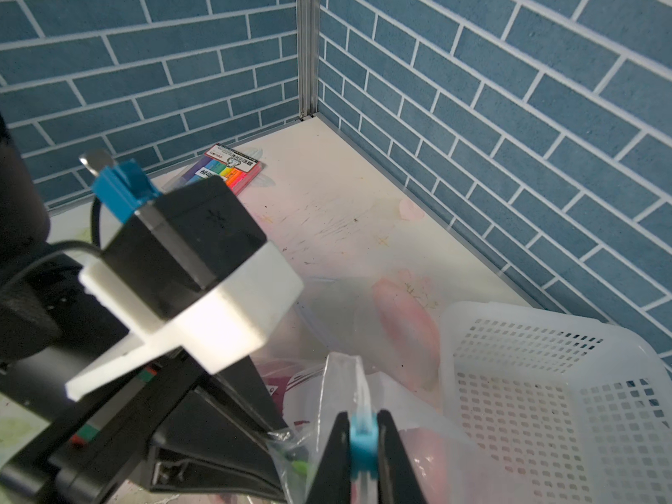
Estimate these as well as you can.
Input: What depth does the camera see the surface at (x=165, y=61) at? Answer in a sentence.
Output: The distance from the camera to the surface at (x=165, y=61) comes out to 48.3 cm.
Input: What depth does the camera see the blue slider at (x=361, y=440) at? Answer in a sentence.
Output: The distance from the camera to the blue slider at (x=361, y=440) comes out to 7.7 cm.
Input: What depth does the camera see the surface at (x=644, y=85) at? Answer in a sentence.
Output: The distance from the camera to the surface at (x=644, y=85) comes out to 26.5 cm.
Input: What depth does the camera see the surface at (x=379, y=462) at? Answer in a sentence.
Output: The distance from the camera to the surface at (x=379, y=462) comes out to 7.3 cm.
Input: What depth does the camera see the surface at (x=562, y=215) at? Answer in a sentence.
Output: The distance from the camera to the surface at (x=562, y=215) comes out to 38.1 cm.
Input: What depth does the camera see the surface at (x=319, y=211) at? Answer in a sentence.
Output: The distance from the camera to the surface at (x=319, y=211) comes out to 51.4 cm.
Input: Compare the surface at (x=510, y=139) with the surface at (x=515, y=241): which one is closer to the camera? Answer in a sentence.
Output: Of the surface at (x=515, y=241) and the surface at (x=510, y=139), the one nearer the lens is the surface at (x=510, y=139).
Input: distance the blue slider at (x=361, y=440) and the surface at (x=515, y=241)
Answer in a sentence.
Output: The distance separating the blue slider at (x=361, y=440) and the surface at (x=515, y=241) is roughly 48.5 cm.
